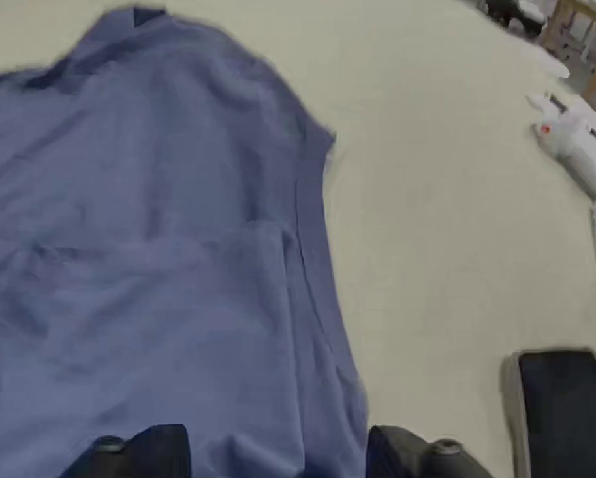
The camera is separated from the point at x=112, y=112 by 294 millimeters.
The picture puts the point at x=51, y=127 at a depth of 280 millimeters.
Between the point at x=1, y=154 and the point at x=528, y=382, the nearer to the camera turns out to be the point at x=528, y=382.
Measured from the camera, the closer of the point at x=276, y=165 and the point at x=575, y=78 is the point at x=276, y=165.
